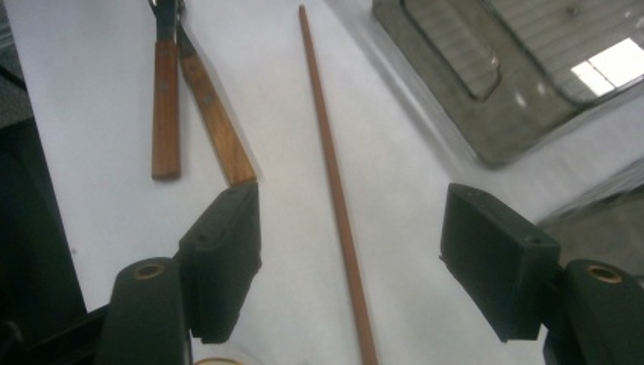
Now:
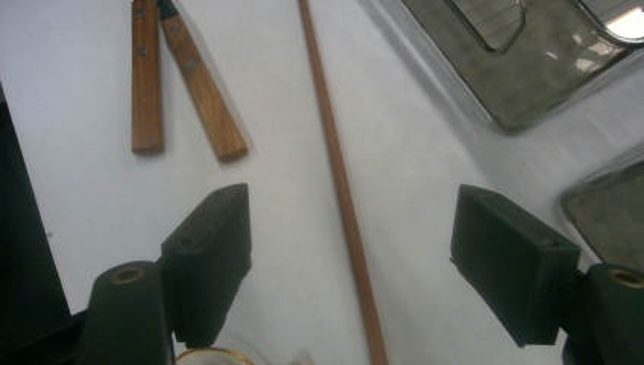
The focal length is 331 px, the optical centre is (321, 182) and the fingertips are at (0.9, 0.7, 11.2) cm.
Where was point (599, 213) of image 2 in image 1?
[568, 243]
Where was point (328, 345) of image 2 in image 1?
[326, 358]
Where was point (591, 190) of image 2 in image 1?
[561, 222]
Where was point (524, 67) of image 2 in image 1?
[502, 112]
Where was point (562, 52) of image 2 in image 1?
[532, 104]
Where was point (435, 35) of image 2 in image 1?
[426, 78]
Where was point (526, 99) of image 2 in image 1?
[504, 140]
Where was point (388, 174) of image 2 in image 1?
[382, 202]
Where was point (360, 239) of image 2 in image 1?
[356, 261]
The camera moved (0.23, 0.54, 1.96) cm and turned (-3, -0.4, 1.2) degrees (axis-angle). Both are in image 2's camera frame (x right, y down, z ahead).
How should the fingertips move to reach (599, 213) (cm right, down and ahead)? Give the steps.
In image 1: (568, 243)
Lens distortion: small
Corrected for the turn = (568, 243) rotated by (3, 0.4, -1.2) degrees = (571, 220)
Shift in x = 571 − 599 = -28 px
Pixels from centre = 571 − 321 = 250 px
Depth = (focal length × move right − pixels from centre × move ahead) / shift = (331 × 0.23 − 250 × 1.96) / (-28) = (76.13 − 490) / (-28) = -413.87 / (-28) = 14.8 cm
Right of the camera = (x − centre x) × depth / focal length = (599 − 321) × 14.8 / 331 = 12.4 cm
Down from the camera = (y − centre y) × depth / focal length = (213 − 182) × 14.8 / 331 = 1.4 cm
Offset = (right, down, depth) − fingertips = (12.4, 1.4, 14.8) − (0.9, 0.7, 11.2) = (11.5, 0.7, 3.6) cm
Would closing now pinch that exact spot? no
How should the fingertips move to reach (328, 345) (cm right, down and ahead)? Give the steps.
In image 1: (326, 358)
Lens distortion: small
Corrected for the turn = (326, 358) rotated by (3, 0.4, -1.2) degrees = (332, 336)
Shift in y = 336 − 345 = -9 px, too small to triangulate
Depth ≈ 15.5 cm
Right of the camera = (x − centre x) × depth / focal length = (328 − 321) × 15.5 / 331 = 0.3 cm
Down from the camera = (y − centre y) × depth / focal length = (345 − 182) × 15.5 / 331 = 7.6 cm
Offset = (right, down, depth) − fingertips = (0.3, 7.6, 15.5) − (0.9, 0.7, 11.2) = (-0.6, 6.9, 4.3) cm
Would closing now pinch that exact spot? no
